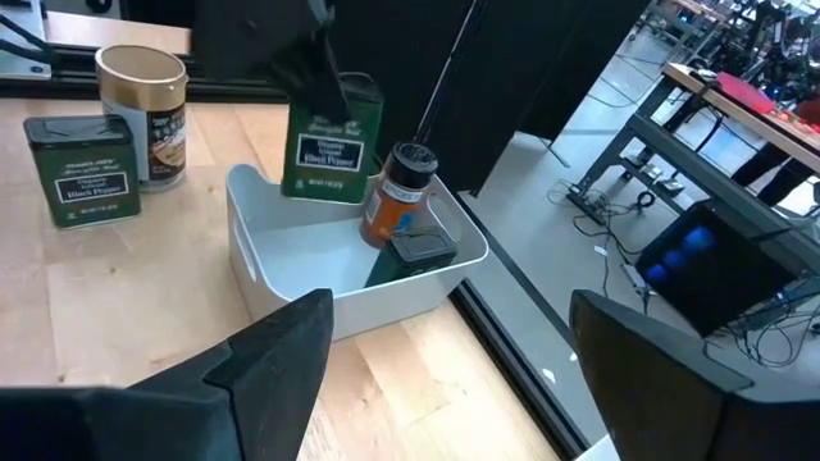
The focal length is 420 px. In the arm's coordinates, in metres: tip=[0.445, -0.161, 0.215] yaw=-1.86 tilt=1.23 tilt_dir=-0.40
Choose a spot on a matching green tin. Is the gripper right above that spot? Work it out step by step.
Matching green tin: at (85, 167)
Where the gripper would land: below the picture
Offset right in the picture ≈ -0.215 m
Offset up in the picture ≈ 0.182 m
Picture right, in the arm's axes = (cos(yaw), sin(yaw)) = (cos(-1.86), sin(-1.86)) = (-0.285, -0.958)
Picture up, in the arm's axes = (-sin(yaw), cos(yaw)) = (0.958, -0.285)
Move = offset right × picture right + offset up × picture up = -0.215 × (-0.285, -0.958) + 0.182 × (0.958, -0.285) = (0.236, 0.154) m
Target = tip + move = (0.445, -0.161) + (0.236, 0.154) = (0.681, -0.007) m
Length of the move = √(0.236² + 0.154²) = 0.282 m
Lined up (within 0.02 m)? 0.282 ≥ 0.02, so no
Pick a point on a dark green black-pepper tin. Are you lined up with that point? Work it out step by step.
Dark green black-pepper tin: at (331, 146)
Where the gripper would land: below the picture
Offset right in the picture ≈ -0.048 m
Offset up in the picture ≈ 0.176 m
Picture right, in the arm's axes = (cos(yaw), sin(yaw)) = (cos(-1.86), sin(-1.86)) = (-0.285, -0.958)
Picture up, in the arm's axes = (-sin(yaw), cos(yaw)) = (0.958, -0.285)
Move = offset right × picture right + offset up × picture up = -0.048 × (-0.285, -0.958) + 0.176 × (0.958, -0.285) = (0.182, -0.004) m
Target = tip + move = (0.445, -0.161) + (0.182, -0.004) = (0.627, -0.165) m
Length of the move = √(0.182² + (-0.004)²) = 0.182 m
Lined up (within 0.02 m)? 0.182 ≥ 0.02, so no
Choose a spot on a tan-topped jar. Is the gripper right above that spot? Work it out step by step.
Tan-topped jar: at (144, 96)
Where the gripper would land: below the picture
Offset right in the picture ≈ -0.192 m
Offset up in the picture ≈ 0.229 m
Picture right, in the arm's axes = (cos(yaw), sin(yaw)) = (cos(-1.86), sin(-1.86)) = (-0.285, -0.958)
Picture up, in the arm's axes = (-sin(yaw), cos(yaw)) = (0.958, -0.285)
Move = offset right × picture right + offset up × picture up = -0.192 × (-0.285, -0.958) + 0.229 × (0.958, -0.285) = (0.274, 0.119) m
Target = tip + move = (0.445, -0.161) + (0.274, 0.119) = (0.719, -0.042) m
Length of the move = √(0.274² + 0.119²) = 0.299 m
Lined up (within 0.02 m)? 0.299 ≥ 0.02, so no
